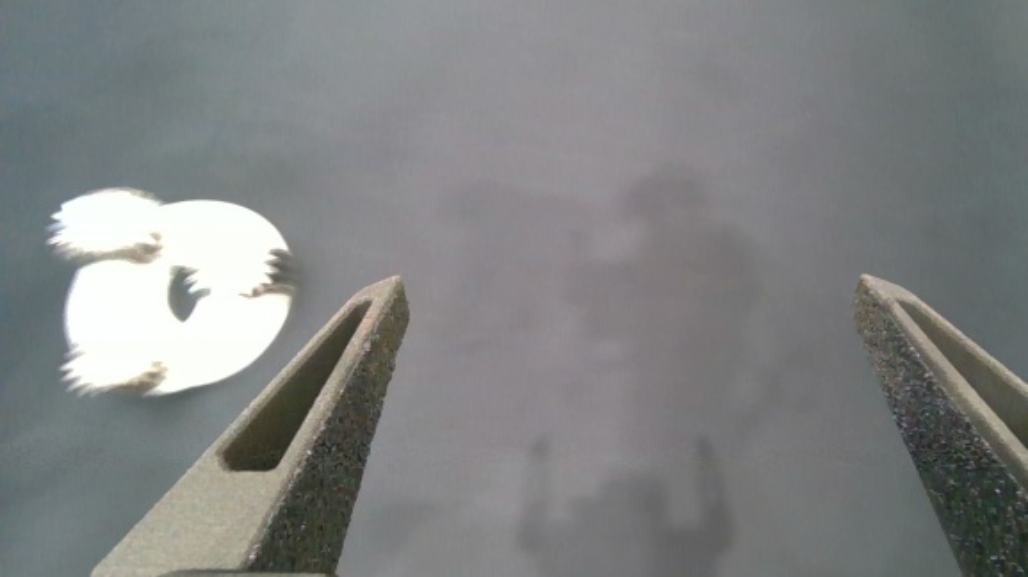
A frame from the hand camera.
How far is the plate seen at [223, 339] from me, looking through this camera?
It's 40.2 centimeters away.

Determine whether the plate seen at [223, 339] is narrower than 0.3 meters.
yes

